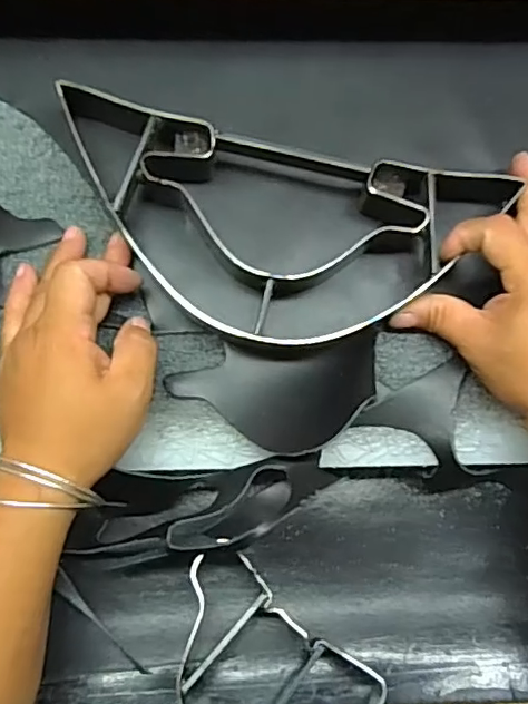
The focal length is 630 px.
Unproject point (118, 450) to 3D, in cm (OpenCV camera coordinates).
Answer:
(-7.7, 5.3, 33.1)

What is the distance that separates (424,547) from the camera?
402 mm

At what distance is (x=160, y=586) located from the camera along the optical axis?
39.0 cm

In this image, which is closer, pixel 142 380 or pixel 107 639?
pixel 142 380

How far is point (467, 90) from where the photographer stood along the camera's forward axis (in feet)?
1.387

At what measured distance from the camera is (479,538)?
40.6cm

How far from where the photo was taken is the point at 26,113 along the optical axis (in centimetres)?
40.6

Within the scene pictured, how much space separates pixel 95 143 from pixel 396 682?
376mm

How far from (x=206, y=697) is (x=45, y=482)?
0.551 feet

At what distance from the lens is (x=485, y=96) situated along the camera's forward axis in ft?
1.377

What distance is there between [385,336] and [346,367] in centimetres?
3.5

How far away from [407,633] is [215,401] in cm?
19.1

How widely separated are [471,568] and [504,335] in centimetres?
16.2

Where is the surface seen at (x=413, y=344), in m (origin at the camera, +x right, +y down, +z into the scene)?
(0.094, -0.004, 0.391)

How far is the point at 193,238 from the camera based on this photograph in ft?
1.306

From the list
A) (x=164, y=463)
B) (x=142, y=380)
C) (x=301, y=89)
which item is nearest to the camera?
(x=142, y=380)

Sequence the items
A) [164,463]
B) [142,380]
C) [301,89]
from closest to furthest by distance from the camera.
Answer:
[142,380] < [164,463] < [301,89]

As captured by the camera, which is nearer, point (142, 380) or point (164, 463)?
point (142, 380)

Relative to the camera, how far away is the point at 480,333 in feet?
1.154

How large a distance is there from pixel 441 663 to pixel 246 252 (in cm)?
28.2

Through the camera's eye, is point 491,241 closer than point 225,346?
Yes

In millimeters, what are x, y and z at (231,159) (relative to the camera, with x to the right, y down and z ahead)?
(-20, -118, 405)

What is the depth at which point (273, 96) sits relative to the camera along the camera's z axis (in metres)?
0.430
